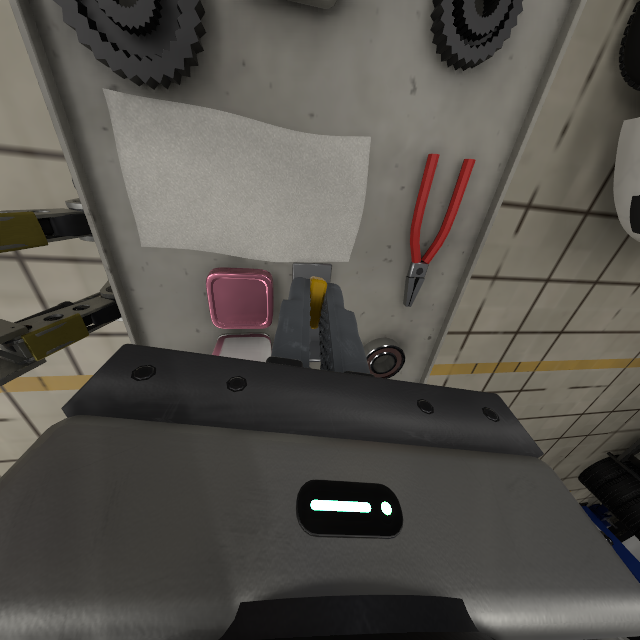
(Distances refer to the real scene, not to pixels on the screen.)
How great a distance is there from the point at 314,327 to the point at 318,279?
2.8 cm

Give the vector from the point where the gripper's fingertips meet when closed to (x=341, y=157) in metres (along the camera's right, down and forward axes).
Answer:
(0.026, -0.153, 0.097)

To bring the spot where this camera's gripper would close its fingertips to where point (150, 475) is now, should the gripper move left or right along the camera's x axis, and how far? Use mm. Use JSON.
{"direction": "left", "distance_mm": 24}

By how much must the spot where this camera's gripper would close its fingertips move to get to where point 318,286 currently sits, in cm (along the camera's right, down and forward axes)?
(0.3, -0.2, -1.8)

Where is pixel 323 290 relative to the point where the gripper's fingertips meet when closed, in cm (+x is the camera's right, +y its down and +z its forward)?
(0.6, 0.0, -1.7)

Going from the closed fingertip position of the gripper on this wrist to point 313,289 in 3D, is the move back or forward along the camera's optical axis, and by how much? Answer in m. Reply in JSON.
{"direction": "back", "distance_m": 0.018}

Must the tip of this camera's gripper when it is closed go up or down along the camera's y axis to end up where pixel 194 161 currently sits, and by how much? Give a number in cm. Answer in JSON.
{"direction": "up", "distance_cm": 13.7}

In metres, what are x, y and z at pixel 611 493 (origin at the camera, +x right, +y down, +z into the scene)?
(3.655, 2.175, 2.993)

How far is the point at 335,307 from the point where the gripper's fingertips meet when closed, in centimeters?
3.3

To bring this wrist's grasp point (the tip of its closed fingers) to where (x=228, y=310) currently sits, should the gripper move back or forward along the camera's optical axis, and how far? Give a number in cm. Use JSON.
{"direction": "forward", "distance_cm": 14.5}

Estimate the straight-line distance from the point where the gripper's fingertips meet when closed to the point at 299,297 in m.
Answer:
0.029

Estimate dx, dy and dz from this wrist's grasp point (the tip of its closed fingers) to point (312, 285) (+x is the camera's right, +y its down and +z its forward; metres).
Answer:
(-0.001, -0.003, -0.018)

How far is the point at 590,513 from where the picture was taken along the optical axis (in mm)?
3935

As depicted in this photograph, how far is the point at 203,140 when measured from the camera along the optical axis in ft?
0.739

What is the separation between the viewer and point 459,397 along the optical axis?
7.2 cm

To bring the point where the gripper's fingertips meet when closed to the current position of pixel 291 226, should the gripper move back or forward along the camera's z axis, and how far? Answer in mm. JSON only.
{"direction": "forward", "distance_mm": 123}

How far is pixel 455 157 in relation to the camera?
26.6cm

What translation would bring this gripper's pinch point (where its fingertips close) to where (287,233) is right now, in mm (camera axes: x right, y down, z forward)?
(-34, -84, 126)
